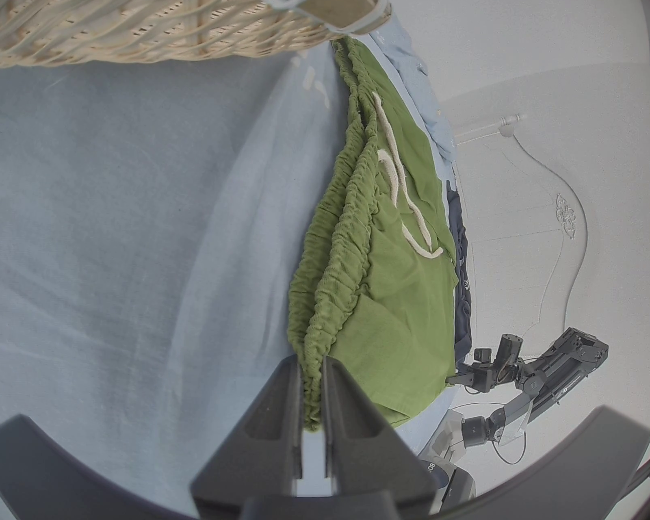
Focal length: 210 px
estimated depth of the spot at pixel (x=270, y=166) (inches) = 4
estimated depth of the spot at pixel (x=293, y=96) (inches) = 4
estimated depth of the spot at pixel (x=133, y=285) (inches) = 2
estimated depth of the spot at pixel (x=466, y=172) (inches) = 41
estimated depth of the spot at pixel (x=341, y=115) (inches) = 6
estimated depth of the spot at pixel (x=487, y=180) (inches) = 37
